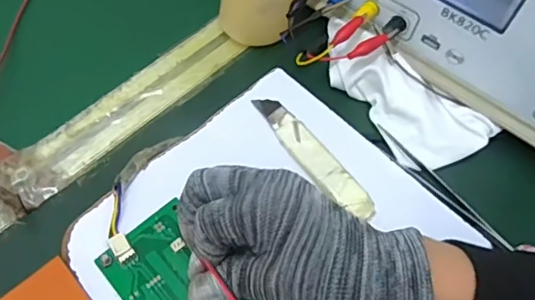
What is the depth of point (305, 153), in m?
0.361
